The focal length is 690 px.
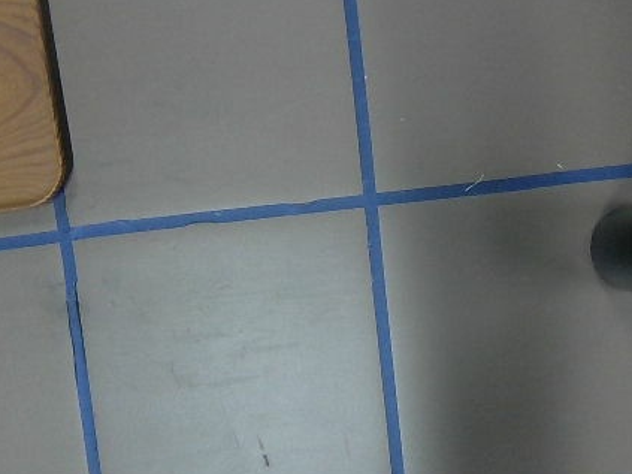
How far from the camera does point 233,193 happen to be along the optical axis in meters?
0.540

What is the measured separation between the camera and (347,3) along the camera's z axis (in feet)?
1.736

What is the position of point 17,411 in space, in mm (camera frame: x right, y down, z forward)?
(-239, 140, 561)

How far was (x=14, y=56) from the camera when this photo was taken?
0.555 meters

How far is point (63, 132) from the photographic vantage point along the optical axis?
1.818 feet

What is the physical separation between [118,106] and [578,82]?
349 mm

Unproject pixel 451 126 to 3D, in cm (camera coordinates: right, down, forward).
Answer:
(10.3, -8.3, 52.1)

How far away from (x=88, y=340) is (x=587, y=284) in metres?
0.390

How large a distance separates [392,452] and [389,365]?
6.9 cm

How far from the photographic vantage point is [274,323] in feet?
1.764

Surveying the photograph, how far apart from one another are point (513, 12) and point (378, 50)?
10.3 cm

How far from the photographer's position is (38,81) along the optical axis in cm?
55.2

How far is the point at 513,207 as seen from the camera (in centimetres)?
51.7

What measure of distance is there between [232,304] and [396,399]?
0.485ft

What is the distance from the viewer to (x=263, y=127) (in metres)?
0.537

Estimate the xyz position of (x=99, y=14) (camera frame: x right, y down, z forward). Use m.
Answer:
(-0.165, -0.169, 0.550)

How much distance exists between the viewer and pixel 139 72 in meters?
0.547

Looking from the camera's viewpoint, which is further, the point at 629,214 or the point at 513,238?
the point at 513,238

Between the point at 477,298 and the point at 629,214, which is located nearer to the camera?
the point at 629,214

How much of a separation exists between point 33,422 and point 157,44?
0.314m
